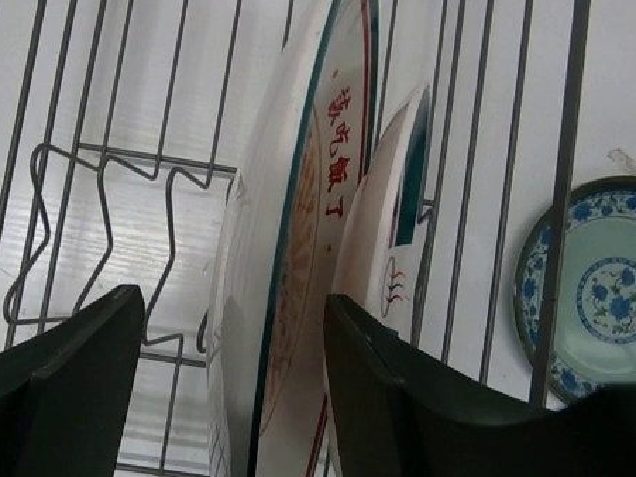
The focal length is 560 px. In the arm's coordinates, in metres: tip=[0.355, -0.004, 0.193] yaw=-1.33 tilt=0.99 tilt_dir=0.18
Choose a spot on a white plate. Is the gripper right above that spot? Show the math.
White plate: at (380, 256)
Going straight down, the gripper lands at: (215, 299)
Offset right in the image ≈ 0.042 m
Offset up in the image ≈ 0.013 m
Image right, in the arm's axes = (cos(yaw), sin(yaw)) = (cos(-1.33), sin(-1.33)) = (0.238, -0.971)
Image up, in the arm's axes = (-sin(yaw), cos(yaw)) = (0.971, 0.238)
Move = offset right · image right + offset up · image up = 0.042 · (0.238, -0.971) + 0.013 · (0.971, 0.238) = (0.023, -0.038) m
Target = tip + move = (0.355, -0.004) + (0.023, -0.038) = (0.378, -0.042) m
Length of the move = √(0.023² + (-0.038)²) = 0.044 m
Lined up (within 0.02 m)? 0.044 ≥ 0.02, so no
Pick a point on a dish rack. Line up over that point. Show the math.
Dish rack: at (134, 16)
Going straight down, the gripper lands at: (215, 299)
Offset right in the image ≈ -0.051 m
Offset up in the image ≈ 0.170 m
Image right, in the arm's axes = (cos(yaw), sin(yaw)) = (cos(-1.33), sin(-1.33)) = (0.238, -0.971)
Image up, in the arm's axes = (-sin(yaw), cos(yaw)) = (0.971, 0.238)
Move = offset right · image right + offset up · image up = -0.051 · (0.238, -0.971) + 0.170 · (0.971, 0.238) = (0.153, 0.090) m
Target = tip + move = (0.355, -0.004) + (0.153, 0.090) = (0.508, 0.086) m
Length of the move = √(0.153² + 0.090²) = 0.178 m
Lined up already (within 0.02 m)? 0.178 ≥ 0.02, so no
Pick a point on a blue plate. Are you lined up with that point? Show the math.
Blue plate: at (629, 311)
Going straight down, the gripper lands at: (215, 299)
Offset right in the image ≈ 0.259 m
Offset up in the image ≈ -0.007 m
Image right, in the arm's axes = (cos(yaw), sin(yaw)) = (cos(-1.33), sin(-1.33)) = (0.238, -0.971)
Image up, in the arm's axes = (-sin(yaw), cos(yaw)) = (0.971, 0.238)
Move = offset right · image right + offset up · image up = 0.259 · (0.238, -0.971) + (-0.007) · (0.971, 0.238) = (0.055, -0.253) m
Target = tip + move = (0.355, -0.004) + (0.055, -0.253) = (0.410, -0.257) m
Length of the move = √(0.055² + (-0.253)²) = 0.259 m
Lined up (within 0.02 m)? 0.259 ≥ 0.02, so no
